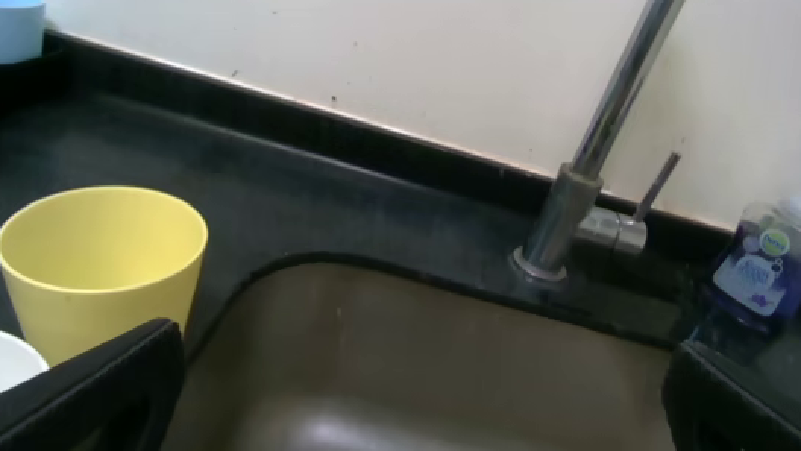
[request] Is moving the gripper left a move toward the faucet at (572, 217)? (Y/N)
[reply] N
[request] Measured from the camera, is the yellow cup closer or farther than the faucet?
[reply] Closer
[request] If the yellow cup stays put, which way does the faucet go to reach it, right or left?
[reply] Left
